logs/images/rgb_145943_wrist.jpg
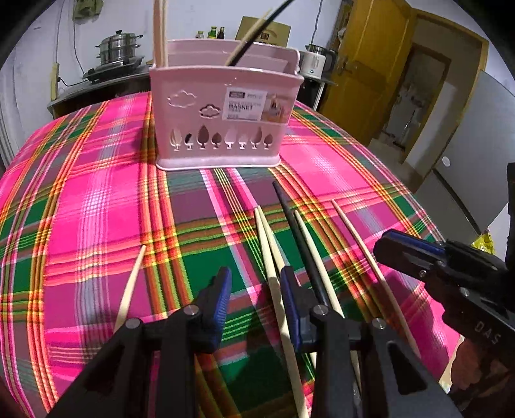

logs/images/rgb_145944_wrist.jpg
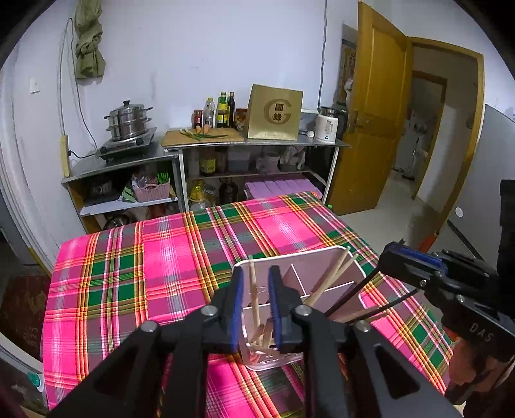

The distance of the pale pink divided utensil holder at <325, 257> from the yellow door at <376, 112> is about 1573 millimeters.
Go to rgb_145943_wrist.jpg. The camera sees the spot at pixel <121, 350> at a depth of 48 millimeters.
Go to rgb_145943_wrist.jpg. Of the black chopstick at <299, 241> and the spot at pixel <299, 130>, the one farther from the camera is the spot at pixel <299, 130>.
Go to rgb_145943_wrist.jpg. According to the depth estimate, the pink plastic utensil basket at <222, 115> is 166 millimeters from the camera.
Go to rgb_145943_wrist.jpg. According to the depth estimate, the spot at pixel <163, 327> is 66 millimeters from the camera.
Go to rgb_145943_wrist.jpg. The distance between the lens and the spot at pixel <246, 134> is 189 millimeters.
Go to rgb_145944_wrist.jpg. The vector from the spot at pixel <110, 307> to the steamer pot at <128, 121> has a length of 995 millimeters.
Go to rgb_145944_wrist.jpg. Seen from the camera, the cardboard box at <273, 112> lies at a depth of 945 millimeters.
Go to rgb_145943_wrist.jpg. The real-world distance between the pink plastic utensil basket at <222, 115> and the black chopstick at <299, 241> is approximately 134 millimeters.
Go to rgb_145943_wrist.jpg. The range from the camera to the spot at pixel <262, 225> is 166 millimeters.
